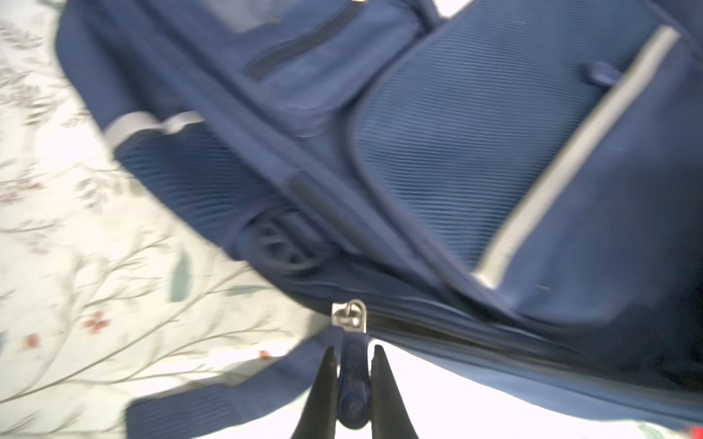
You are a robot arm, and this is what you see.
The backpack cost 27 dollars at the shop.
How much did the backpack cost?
27 dollars
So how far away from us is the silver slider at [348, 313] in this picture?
8.7cm
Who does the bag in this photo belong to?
The photo doesn't show who owns the bag, so I can't tell.
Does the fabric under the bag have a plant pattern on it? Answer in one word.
Yes
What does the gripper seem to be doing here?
It seems to be pulling a zipper on a blue bag by its pull tab.
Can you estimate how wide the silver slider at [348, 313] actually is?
1.3cm
